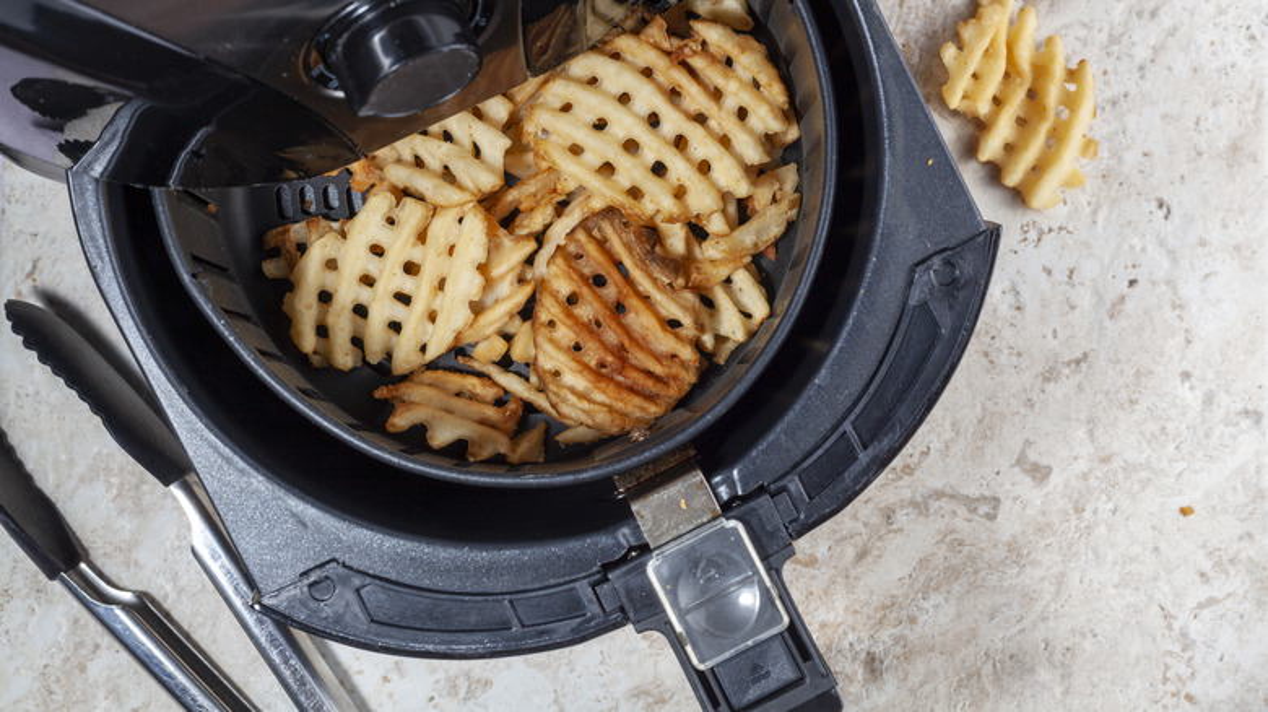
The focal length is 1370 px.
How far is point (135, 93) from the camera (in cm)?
33.3
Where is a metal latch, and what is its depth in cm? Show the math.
Location: (703, 564)
Endpoints: (654, 464), (745, 649)
Span in pixels = √((745 − 654)² + (649 − 464)²) = 206 px
True span ≈ 6.2 cm
Depth = focal length × true span ÷ span in pixels = 1370 × 6.2 ÷ 206 = 41.2 cm
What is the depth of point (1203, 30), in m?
0.545
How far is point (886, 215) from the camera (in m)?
0.417
